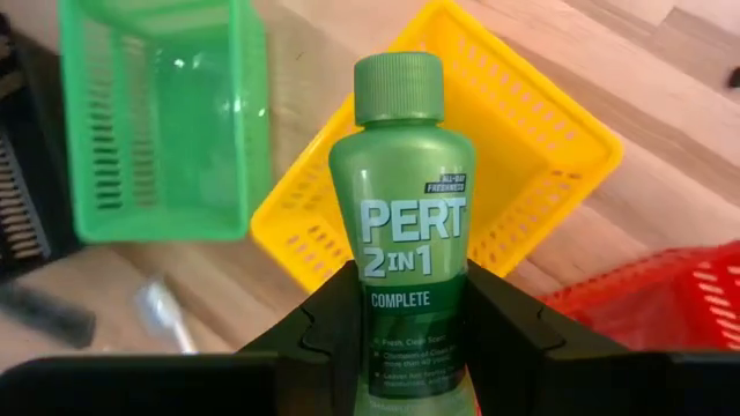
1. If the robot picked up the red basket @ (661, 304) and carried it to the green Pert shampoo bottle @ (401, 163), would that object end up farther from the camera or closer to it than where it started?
closer
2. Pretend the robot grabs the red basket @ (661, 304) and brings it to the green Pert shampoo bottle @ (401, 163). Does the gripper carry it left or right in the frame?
left
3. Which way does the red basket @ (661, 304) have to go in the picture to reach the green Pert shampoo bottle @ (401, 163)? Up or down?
up
